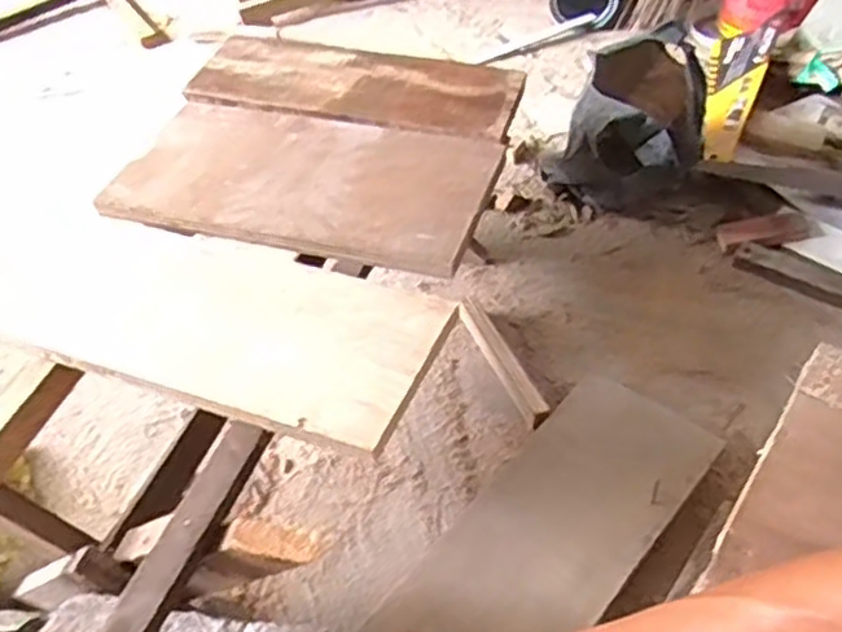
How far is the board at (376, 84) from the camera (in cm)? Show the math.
Edges: (204, 65), (518, 108)
Actual span ~ 33.4 cm
Apparent span = sqrt((518 - 204)**2 + (108 - 65)**2) = 317 px
Focal length ~ 820 px
Depth = focal length * actual span / apparent span = 820 * 33.4 / 317 = 86.4 cm
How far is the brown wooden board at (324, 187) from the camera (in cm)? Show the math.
Edges: (126, 166), (477, 225)
Actual span ~ 32.9 cm
Apparent span = sqrt((477 - 126)**2 + (225 - 166)**2) = 356 px
Depth = focal length * actual span / apparent span = 820 * 32.9 / 356 = 75.8 cm
